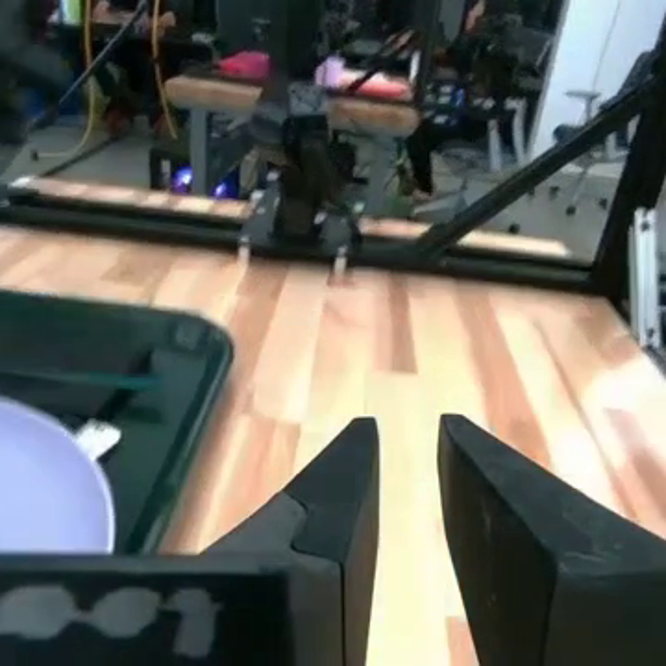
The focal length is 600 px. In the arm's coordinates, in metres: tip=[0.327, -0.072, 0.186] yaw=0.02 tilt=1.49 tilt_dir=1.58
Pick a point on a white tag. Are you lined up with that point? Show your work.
White tag: at (98, 435)
Going straight down, the gripper lands: below the image
Offset right in the image ~ -0.150 m
Offset up in the image ~ 0.220 m
Image right, in the arm's axes = (cos(yaw), sin(yaw)) = (cos(0.02), sin(0.02)) = (1.000, 0.020)
Image up, in the arm's axes = (-sin(yaw), cos(yaw)) = (-0.020, 1.000)
Move = offset right * image right + offset up * image up = -0.150 * (1.000, 0.020) + 0.220 * (-0.020, 1.000) = (-0.154, 0.217) m
New position = tip + move = (0.327, -0.072) + (-0.154, 0.217) = (0.173, 0.145) m
Distance to move = sqrt((-0.154)**2 + 0.217**2) = 0.266 m
Lined up (within 0.02 m)? 0.266 >= 0.02, so no
